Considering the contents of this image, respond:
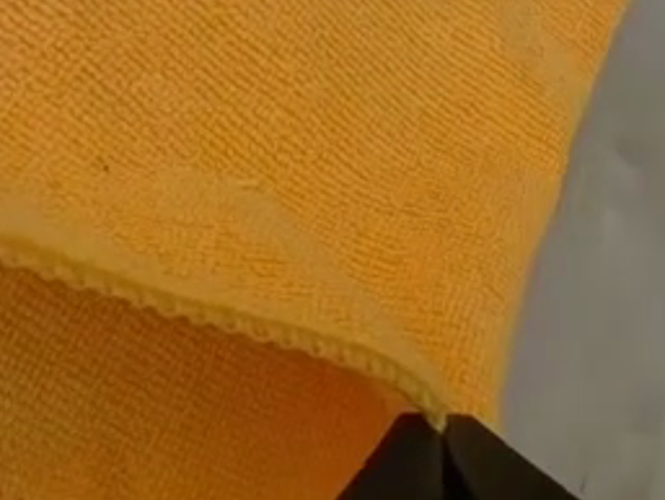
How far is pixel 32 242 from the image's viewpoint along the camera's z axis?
12.5cm

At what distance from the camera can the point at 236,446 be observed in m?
0.140

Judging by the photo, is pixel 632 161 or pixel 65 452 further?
pixel 632 161

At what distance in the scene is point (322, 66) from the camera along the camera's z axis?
6.45 inches

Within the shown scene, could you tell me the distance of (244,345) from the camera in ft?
0.471

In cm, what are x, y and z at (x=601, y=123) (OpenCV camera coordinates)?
(6.9, -3.2, 21.5)

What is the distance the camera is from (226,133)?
151mm

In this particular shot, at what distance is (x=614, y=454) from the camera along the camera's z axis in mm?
201

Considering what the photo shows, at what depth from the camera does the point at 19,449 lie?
12.7 centimetres

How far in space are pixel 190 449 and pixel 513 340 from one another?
0.083 metres

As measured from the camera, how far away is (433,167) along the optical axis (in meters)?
0.172

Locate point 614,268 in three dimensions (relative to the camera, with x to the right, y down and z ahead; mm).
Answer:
(72, 5, 210)

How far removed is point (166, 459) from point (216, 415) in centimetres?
1.1

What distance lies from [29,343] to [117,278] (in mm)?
17

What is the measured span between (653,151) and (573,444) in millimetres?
84

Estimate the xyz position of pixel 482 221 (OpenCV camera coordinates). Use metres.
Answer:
(0.032, -0.006, 0.176)

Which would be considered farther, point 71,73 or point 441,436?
point 71,73

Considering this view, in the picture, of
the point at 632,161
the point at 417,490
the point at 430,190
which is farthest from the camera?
the point at 632,161

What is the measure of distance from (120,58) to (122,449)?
6.5 cm

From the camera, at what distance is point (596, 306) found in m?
0.204

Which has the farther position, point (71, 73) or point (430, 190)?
point (430, 190)

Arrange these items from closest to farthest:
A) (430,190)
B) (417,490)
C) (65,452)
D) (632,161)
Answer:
(417,490) < (65,452) < (430,190) < (632,161)

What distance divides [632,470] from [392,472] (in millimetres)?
142
